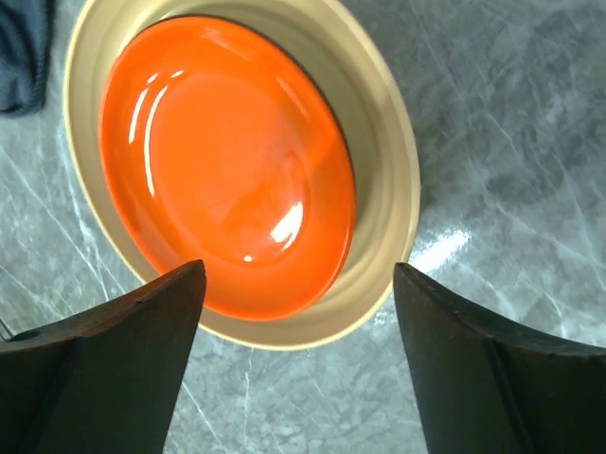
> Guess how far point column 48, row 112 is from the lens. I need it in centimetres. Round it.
25
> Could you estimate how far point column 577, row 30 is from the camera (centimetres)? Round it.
12
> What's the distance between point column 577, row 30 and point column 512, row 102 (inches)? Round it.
1
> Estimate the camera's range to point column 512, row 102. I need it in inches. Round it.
6
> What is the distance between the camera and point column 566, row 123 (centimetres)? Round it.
14
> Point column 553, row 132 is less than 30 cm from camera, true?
yes
